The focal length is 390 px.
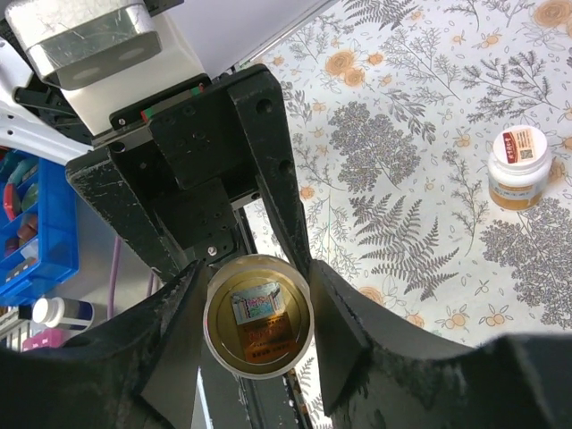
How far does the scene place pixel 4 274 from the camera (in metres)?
0.740

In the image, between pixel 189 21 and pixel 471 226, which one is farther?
pixel 189 21

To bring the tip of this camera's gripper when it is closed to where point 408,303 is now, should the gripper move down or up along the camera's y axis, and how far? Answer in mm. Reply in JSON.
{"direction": "down", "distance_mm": 80}

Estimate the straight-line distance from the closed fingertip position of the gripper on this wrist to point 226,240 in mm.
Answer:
94

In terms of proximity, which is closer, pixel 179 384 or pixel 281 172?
pixel 179 384

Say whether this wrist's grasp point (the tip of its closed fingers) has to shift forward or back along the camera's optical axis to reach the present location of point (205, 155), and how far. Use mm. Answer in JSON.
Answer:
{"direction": "forward", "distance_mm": 43}

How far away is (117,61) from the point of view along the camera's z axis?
14.2cm

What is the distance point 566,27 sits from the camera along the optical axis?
46.8 centimetres

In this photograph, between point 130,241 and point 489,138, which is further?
point 489,138

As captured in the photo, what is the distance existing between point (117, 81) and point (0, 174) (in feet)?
2.948

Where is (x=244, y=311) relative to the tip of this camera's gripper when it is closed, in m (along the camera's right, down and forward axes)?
(-0.005, 0.016, -0.007)

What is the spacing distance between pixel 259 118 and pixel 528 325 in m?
0.360

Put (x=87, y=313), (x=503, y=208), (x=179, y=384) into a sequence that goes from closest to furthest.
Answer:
(x=179, y=384) → (x=503, y=208) → (x=87, y=313)

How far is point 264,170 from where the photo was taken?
186 millimetres

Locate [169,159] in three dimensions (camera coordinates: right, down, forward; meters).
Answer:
(-0.057, -0.027, 0.184)

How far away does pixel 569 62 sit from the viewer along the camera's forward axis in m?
0.452

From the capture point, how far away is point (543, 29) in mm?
478

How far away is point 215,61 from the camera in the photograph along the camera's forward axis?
761 mm

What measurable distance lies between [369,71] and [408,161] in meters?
0.163

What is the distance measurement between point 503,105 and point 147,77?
1.455 ft

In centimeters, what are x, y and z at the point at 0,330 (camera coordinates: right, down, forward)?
(-58.5, 23.7, 74.5)

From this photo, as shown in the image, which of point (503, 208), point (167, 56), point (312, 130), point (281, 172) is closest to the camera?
point (167, 56)

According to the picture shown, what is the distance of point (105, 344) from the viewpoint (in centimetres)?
6.6

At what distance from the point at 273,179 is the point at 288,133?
0.023m

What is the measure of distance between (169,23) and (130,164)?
6.7cm

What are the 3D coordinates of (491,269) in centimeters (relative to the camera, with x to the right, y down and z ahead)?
(21.5, 5.8, 41.8)

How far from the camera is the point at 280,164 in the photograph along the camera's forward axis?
0.617 ft
